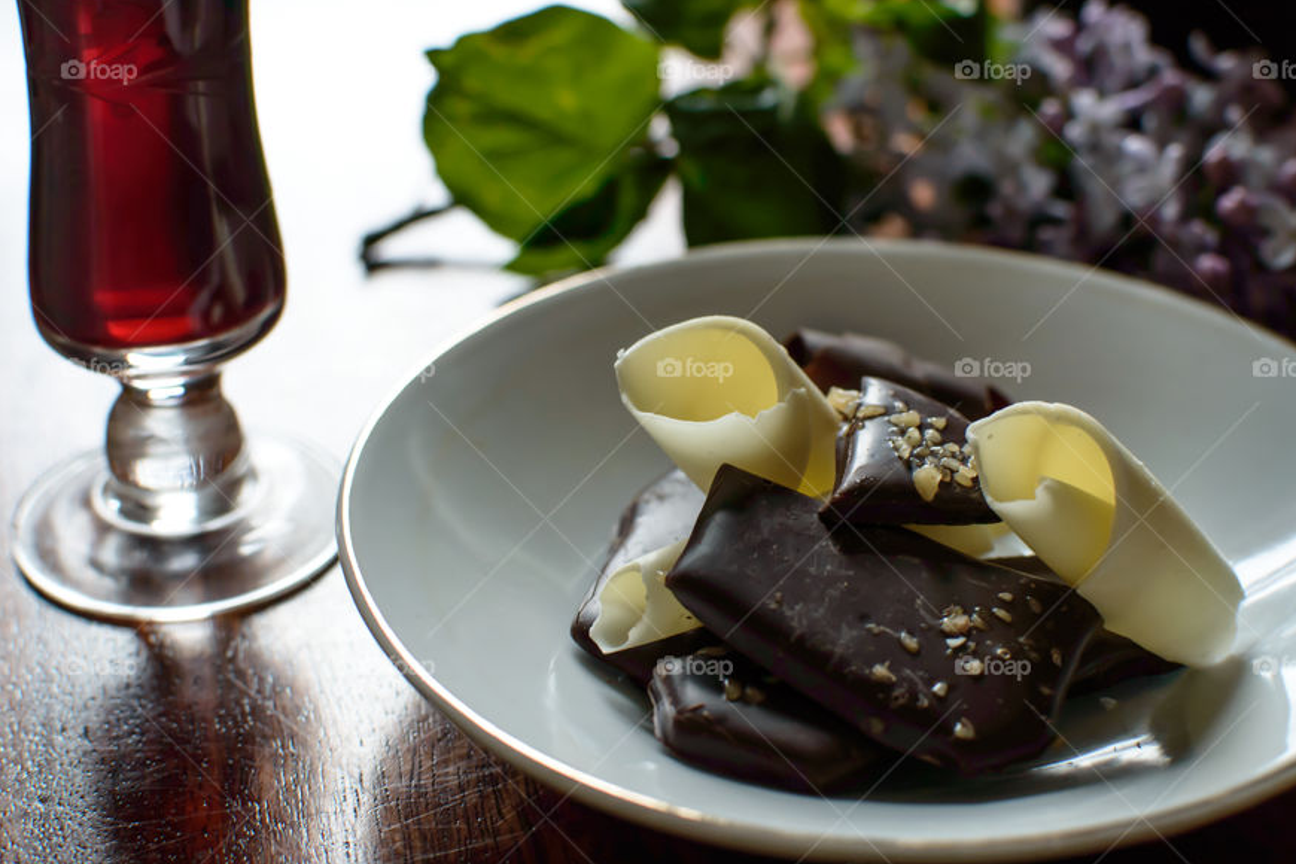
Q1. Does the camera see the green leaf at <540, 113> from a shorter distance than the red wine at <143, 149>?
A1. Nope.

Q2. Does the camera see the glass foot at <179, 562> from a shorter distance than the chocolate candy at <884, 624>?
A2. Nope.

Q3. Does the camera see the white chocolate shell at <1109, 528> from a shorter distance than the point at <779, 152>?
A3. Yep.

Q4. Does the camera see the point at <294, 425> from a shorter distance than the point at <980, 690>?
A4. Nope.

Q5. Using depth, how far is the chocolate candy at <884, 624> from the white chocolate shell at <1109, 528>? (Unit: millimeters) Number only.
A5. 35

Q6. The point at <1101, 697> — depth? (Unit: millimeters) Number only.
A6. 252

Q7. The glass foot at <179, 562> from the red wine at <143, 149>, distance? (Unit: millimeters) Number only.
A7. 64

